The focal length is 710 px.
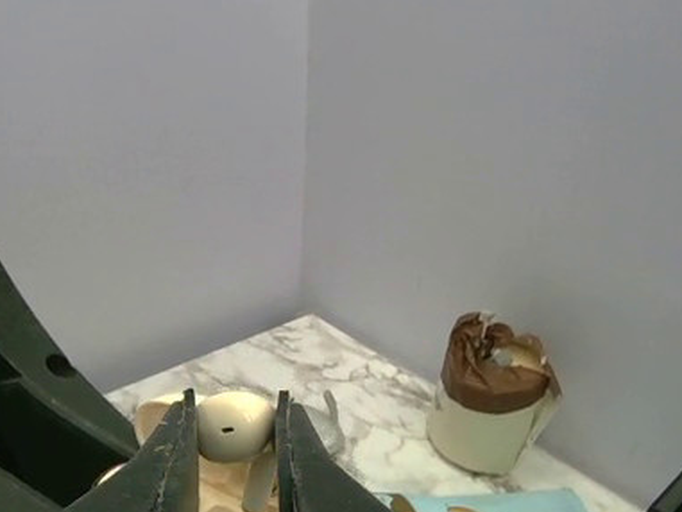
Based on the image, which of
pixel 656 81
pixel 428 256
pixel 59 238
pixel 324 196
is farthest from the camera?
pixel 324 196

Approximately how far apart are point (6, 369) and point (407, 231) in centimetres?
73.7

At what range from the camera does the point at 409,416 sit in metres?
0.850

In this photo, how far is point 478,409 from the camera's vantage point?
724mm

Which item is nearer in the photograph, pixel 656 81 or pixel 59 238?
pixel 656 81

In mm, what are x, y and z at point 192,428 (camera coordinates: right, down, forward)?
(-27, 32, 125)

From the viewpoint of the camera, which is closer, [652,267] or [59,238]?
[652,267]

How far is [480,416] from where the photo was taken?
0.727 meters

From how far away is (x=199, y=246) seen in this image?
0.916 meters

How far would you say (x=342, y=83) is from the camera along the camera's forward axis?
0.914 m

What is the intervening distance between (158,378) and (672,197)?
0.606 m

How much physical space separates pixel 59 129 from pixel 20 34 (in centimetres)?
10.0

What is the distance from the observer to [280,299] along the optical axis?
1.056 m

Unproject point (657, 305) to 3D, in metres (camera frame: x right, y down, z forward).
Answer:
(0.297, 0.048, 0.691)

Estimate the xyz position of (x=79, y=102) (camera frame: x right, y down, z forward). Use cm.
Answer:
(-27.7, -16.2, 73.9)

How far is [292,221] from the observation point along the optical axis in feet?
3.349

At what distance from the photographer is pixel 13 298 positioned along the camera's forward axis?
0.197 meters

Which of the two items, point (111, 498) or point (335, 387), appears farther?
point (335, 387)

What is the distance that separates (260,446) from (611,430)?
2.305ft

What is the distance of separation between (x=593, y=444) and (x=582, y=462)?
0.029 m

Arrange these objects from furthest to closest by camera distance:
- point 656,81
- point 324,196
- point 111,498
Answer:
1. point 324,196
2. point 656,81
3. point 111,498

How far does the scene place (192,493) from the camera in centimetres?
11.3

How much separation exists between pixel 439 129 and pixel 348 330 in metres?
0.332
